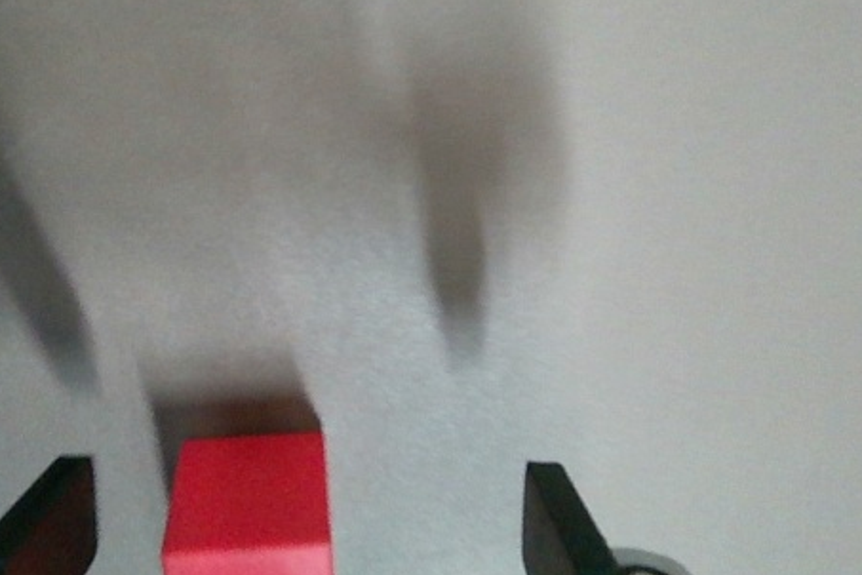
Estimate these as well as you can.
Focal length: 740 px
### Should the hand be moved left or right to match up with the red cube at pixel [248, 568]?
Left

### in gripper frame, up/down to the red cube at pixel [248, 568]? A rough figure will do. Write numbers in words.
Two millimetres down

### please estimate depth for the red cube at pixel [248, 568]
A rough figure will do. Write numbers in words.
One hundred forty-three millimetres

